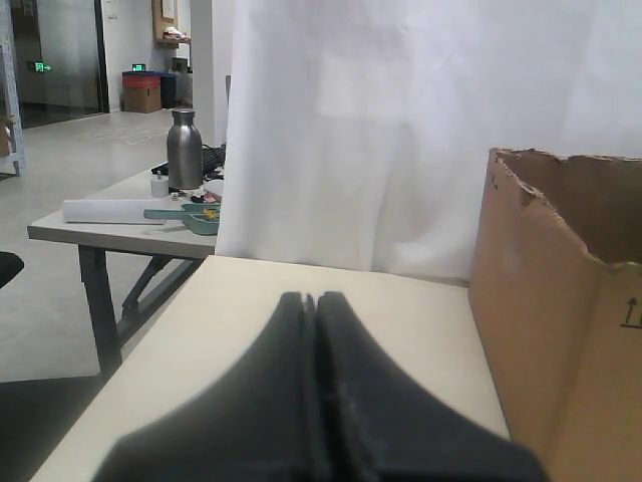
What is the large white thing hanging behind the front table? It is a white cloth or curtain.
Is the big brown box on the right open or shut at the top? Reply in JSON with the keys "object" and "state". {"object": "brown box", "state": "open"}
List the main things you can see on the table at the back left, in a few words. metal bottle, small white jar, white roll, green tray or basket
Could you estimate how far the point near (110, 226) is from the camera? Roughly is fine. The point near (110, 226) sits about 102 centimetres away.
